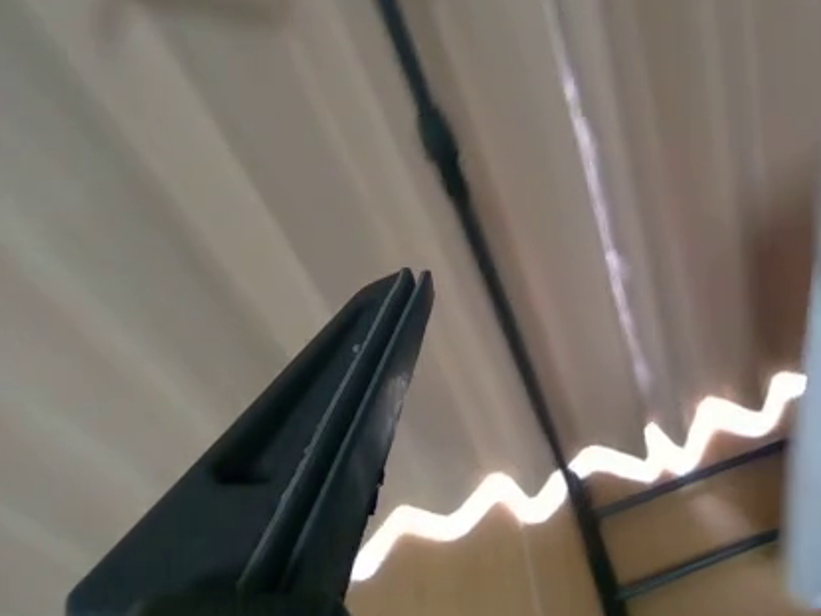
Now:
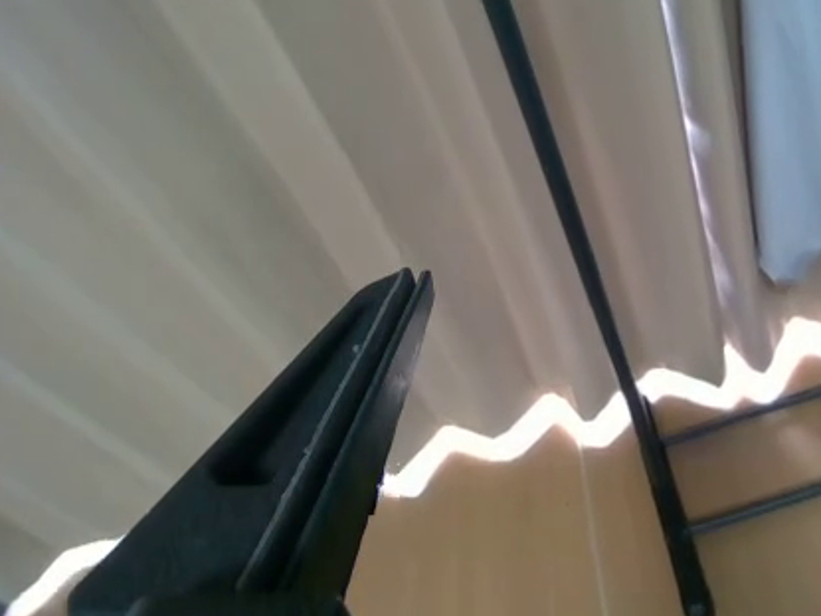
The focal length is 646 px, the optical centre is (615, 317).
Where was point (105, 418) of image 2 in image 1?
[64, 525]
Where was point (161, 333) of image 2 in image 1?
[130, 445]
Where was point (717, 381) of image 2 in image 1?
[642, 455]
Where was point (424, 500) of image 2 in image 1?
[377, 581]
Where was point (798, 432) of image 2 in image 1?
[712, 501]
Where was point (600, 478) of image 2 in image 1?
[541, 551]
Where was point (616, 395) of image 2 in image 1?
[555, 471]
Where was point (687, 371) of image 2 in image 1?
[616, 447]
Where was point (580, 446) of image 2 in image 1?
[521, 523]
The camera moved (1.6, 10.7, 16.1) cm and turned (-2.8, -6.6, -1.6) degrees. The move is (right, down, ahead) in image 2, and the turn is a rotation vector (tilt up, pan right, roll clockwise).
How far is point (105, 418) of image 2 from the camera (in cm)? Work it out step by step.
Same point in image 1: (64, 525)
Lens distortion: small
Corrected for the turn = (64, 525) rotated by (2.8, 6.6, 1.6) degrees = (183, 462)
Shift in x = 183 - 105 = 78 px
Pixels from centre = 183 - 615 = -432 px
Depth = (focal length · move right - pixels from centre · move ahead) / shift = (646 · 1.6 - (-432) · 16.1) / 78 = (1033.6 - (-6955.2)) / 78 = 7988.8 / 78 = 102.4 cm
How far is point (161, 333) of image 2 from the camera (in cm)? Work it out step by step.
Same point in image 1: (130, 445)
Lens distortion: small
Corrected for the turn = (130, 445) rotated by (2.8, 6.6, 1.6) degrees = (238, 393)
Shift in x = 238 - 161 = 77 px
Pixels from centre = 238 - 615 = -377 px
Depth = (focal length · move right - pixels from centre · move ahead) / shift = (646 · 1.6 - (-377) · 16.1) / 77 = (1033.6 - (-6069.7)) / 77 = 7103.3 / 77 = 92.3 cm
